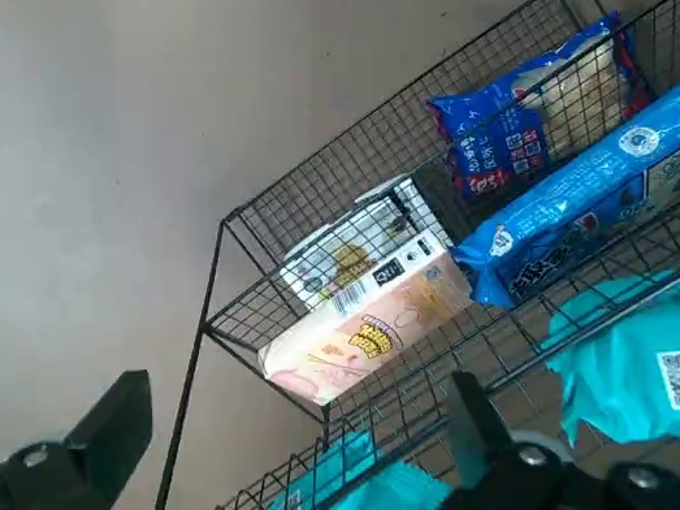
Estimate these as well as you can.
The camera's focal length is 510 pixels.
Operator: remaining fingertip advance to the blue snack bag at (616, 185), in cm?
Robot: Roughly 17.0 centimeters
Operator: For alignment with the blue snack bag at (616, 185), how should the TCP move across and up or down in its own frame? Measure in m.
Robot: Right: 0.190 meters / up: 0.045 meters
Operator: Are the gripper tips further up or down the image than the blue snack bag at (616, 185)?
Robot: Down
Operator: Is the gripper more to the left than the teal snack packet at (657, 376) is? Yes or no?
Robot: Yes
